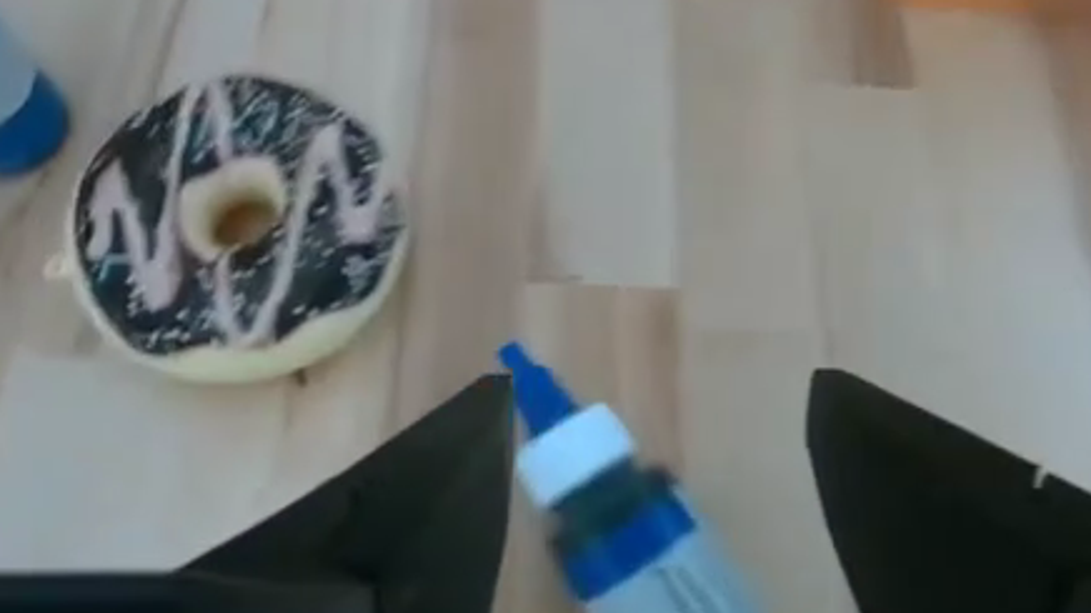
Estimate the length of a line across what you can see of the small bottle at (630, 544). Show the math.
True size ≈ 3.3 cm
Endpoints: (565, 585), (688, 508)
Size in pixels = √((688 − 565)² + (585 − 508)²) = 145 px
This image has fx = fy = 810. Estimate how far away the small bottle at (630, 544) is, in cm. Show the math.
Depth = focal length × true size ÷ size in pixels = 810 × 3.3 ÷ 145 = 18.4 cm
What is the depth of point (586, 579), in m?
0.179
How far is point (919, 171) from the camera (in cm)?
26.8
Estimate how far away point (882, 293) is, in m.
0.248
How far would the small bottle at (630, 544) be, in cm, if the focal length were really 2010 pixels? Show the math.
Depth = focal length × true size ÷ size in pixels = 2010 × 3.3 ÷ 145 = 45.7 cm
